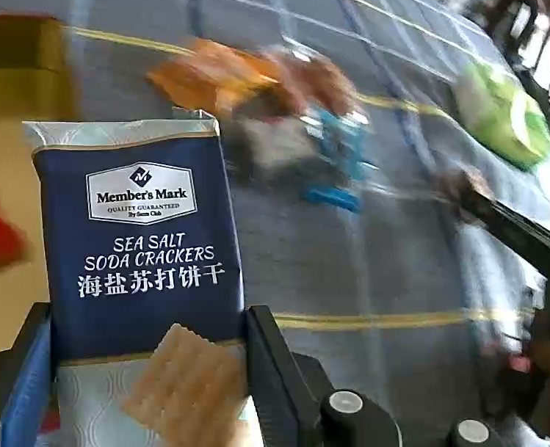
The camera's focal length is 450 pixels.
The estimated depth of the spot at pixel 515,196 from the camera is 0.475 m.
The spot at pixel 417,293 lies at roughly 0.328 m from the camera.
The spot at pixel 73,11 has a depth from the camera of 0.313 m.
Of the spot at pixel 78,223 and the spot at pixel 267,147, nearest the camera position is the spot at pixel 78,223.
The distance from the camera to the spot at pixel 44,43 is 0.249 m.
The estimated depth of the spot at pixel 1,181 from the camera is 0.220 m.
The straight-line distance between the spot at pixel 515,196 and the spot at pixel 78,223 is 0.500 m.
